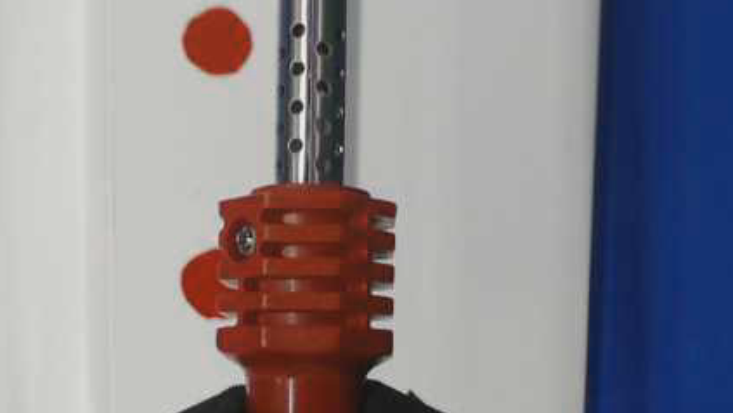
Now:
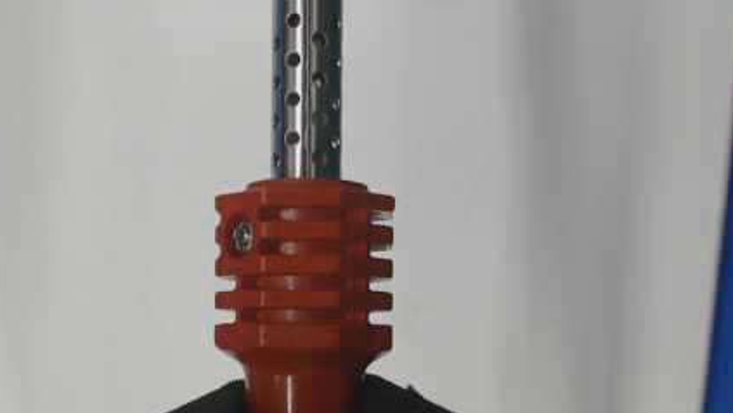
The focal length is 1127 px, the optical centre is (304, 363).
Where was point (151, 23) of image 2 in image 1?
out of view
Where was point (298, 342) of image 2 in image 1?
moved
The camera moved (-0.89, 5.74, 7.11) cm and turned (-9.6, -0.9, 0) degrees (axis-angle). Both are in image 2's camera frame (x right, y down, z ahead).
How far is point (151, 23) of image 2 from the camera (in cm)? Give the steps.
Same point in image 1: out of view, so can't triangulate
Depth ~ 26.0 cm
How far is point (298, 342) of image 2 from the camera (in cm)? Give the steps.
Same point in image 1: it moved, so can't triangulate
Depth ~ 14.3 cm
